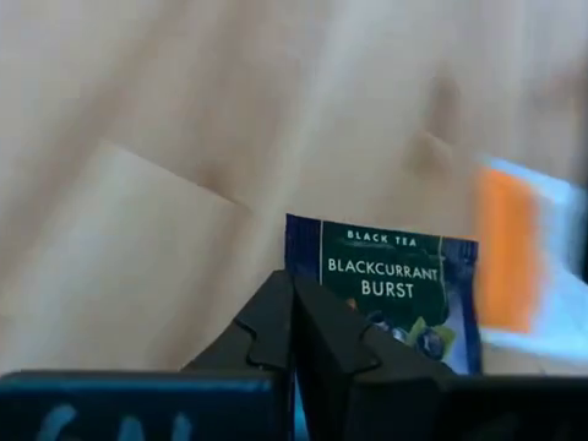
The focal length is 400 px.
Next, the distance between the dark tea sachet @ x=396, y=288 and the spot at pixel x=1, y=339. In cm, please. A rough figure will do. Leave out the unit.
10
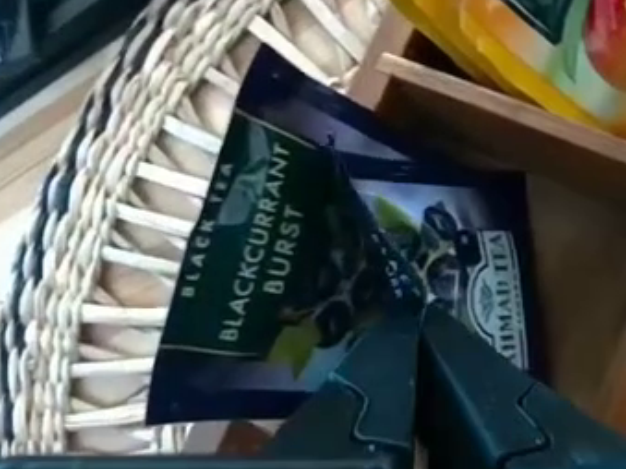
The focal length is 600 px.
Next, the distance between the spot at pixel x=67, y=372 and the spot at pixel x=567, y=74. In cm, please. A rough figure will do. Leave out the unit.
17
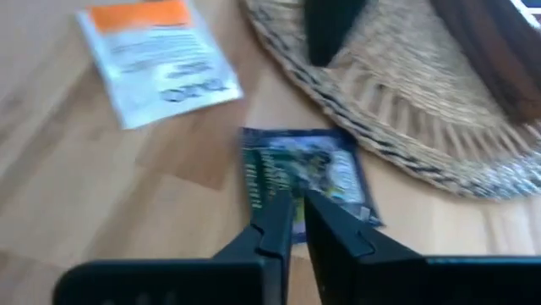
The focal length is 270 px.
Next, the distance between the white-orange sachet @ x=156, y=58 and the spot at pixel x=521, y=180. In cm, please. A rough figure will do. Leave out the unit.
27
